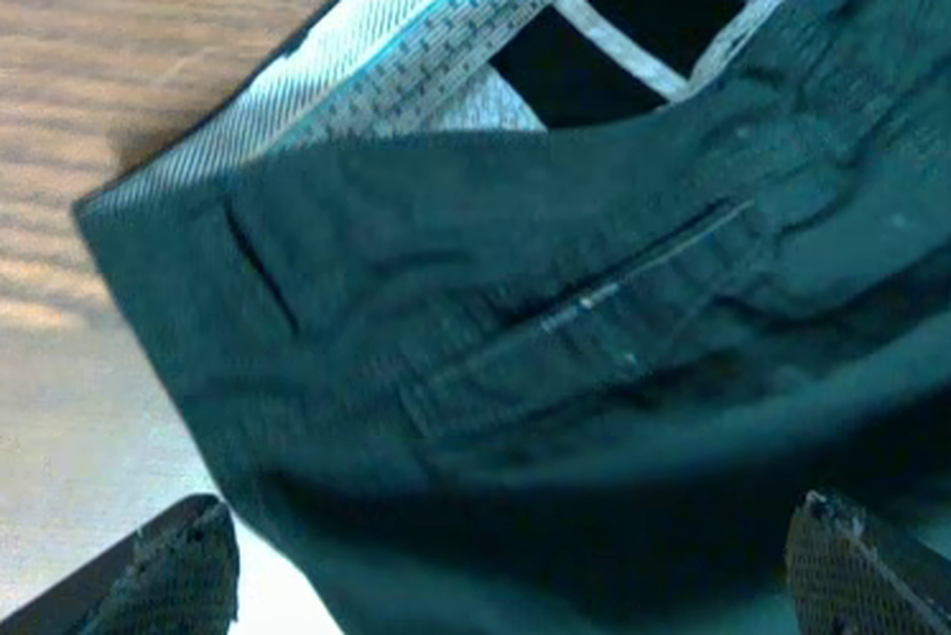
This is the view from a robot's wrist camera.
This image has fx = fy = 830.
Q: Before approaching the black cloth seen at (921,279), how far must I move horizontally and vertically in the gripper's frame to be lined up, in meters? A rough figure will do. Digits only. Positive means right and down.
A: (0.14, 0.06)
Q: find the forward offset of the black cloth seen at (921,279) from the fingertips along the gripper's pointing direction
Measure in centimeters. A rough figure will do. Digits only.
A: 18
